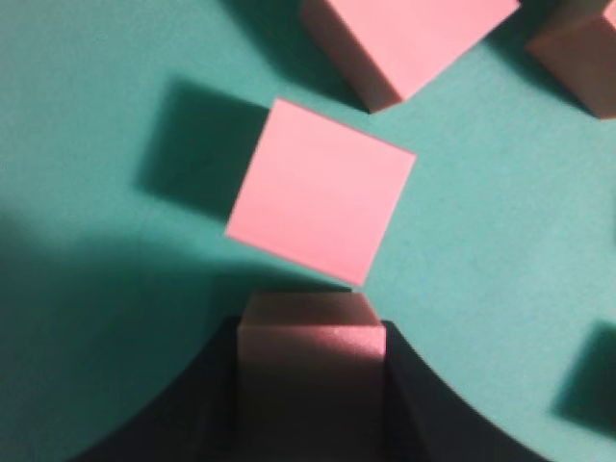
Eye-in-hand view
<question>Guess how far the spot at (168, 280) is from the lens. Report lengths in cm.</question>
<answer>12.4 centimetres</answer>
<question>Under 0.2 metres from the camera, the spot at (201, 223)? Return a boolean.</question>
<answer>True</answer>
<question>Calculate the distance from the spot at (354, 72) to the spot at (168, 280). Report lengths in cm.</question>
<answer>7.0 centimetres</answer>
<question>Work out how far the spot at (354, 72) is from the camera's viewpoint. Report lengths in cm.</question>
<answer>11.0 centimetres</answer>
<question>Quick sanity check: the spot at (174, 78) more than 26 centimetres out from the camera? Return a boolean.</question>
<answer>False</answer>
